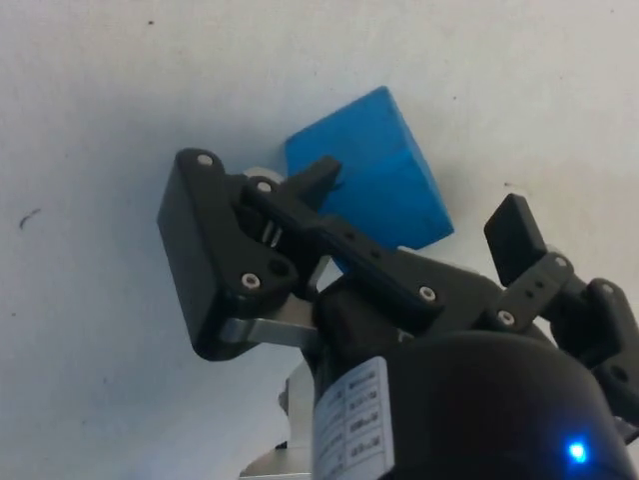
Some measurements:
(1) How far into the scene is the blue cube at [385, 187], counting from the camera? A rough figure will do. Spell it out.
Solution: Two hundred nineteen millimetres
